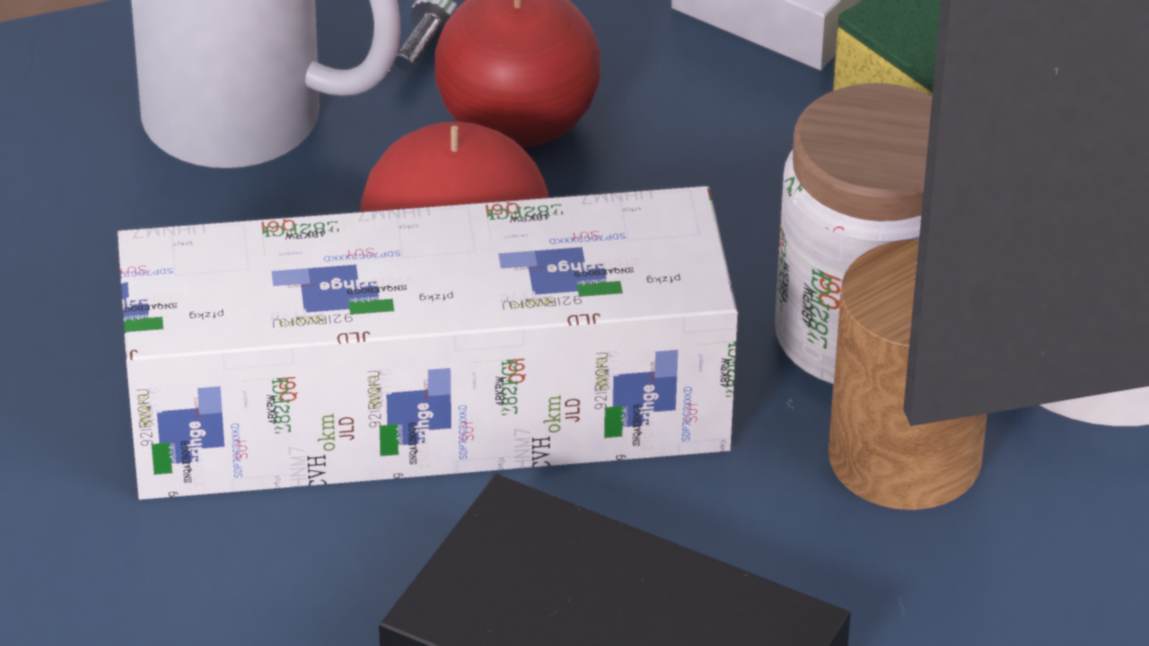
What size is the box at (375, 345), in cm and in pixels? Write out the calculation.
Actual span ≈ 21.0 cm
Edges: (127, 365), (736, 318)
Span in the image = √((736 − 127)² + (365 − 318)²) = 611 px
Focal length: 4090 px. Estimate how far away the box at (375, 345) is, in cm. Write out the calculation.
Distance = focal length × actual span ÷ span in the image = 4090 × 21.0 ÷ 611 = 140.6 cm
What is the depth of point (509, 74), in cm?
153.8
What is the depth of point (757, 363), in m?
1.49
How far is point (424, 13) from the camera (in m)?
1.62
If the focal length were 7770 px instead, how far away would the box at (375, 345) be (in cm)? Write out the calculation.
Distance = focal length × actual span ÷ span in the image = 7770 × 21.0 ÷ 611 = 267.1 cm
